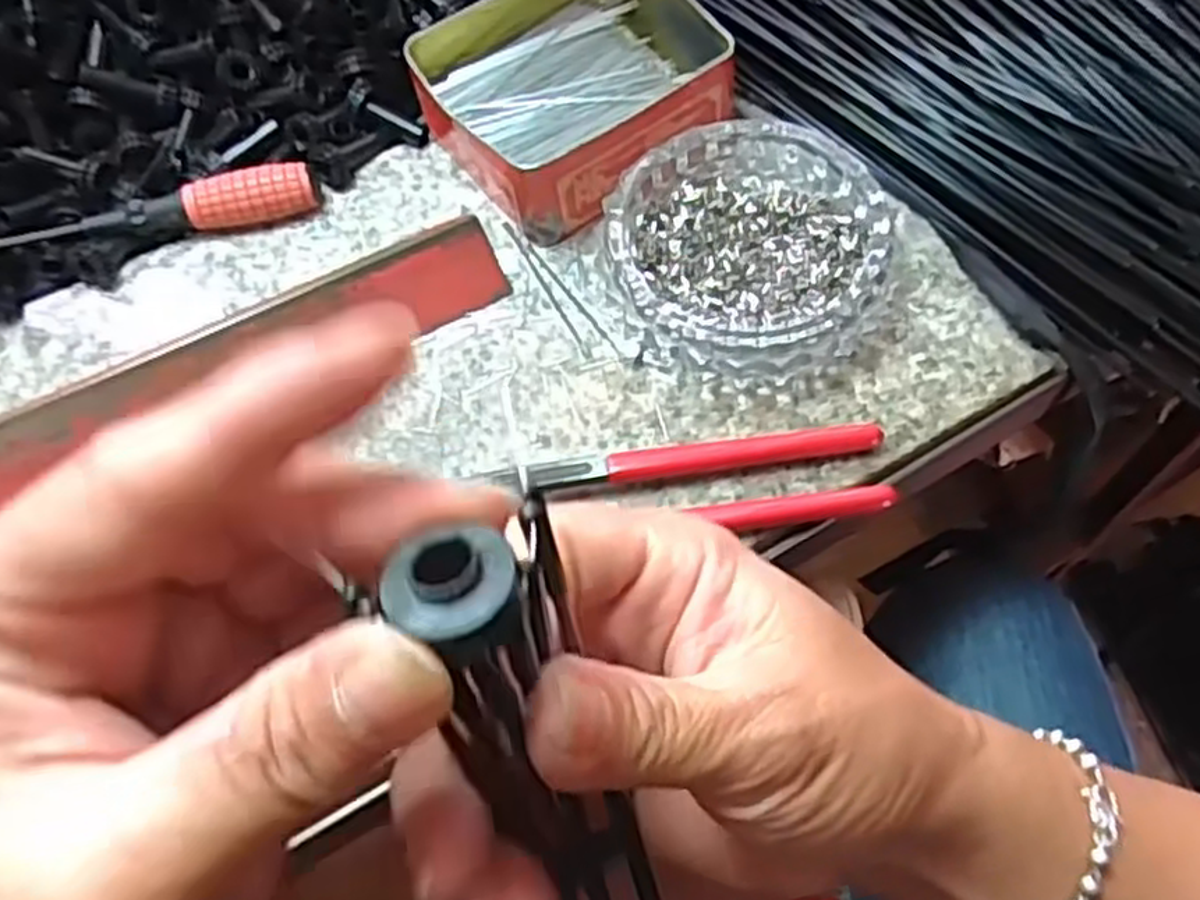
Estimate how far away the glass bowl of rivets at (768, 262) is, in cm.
42.2
